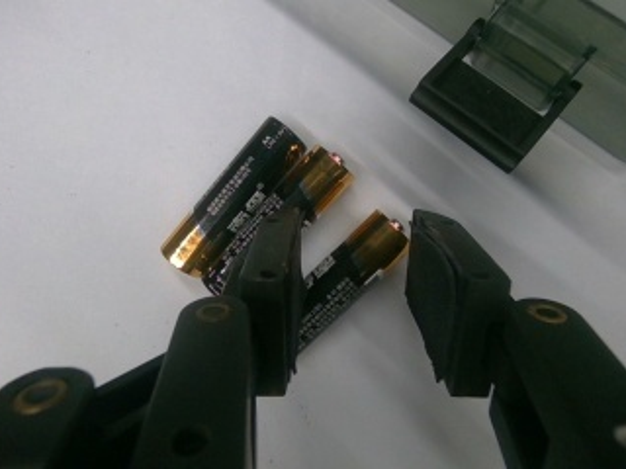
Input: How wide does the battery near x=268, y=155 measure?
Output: Maybe 1.4 cm.
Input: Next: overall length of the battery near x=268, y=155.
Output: Best guess, 4.8 cm.
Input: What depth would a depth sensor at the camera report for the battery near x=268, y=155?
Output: The camera is 11.3 cm from the battery near x=268, y=155.
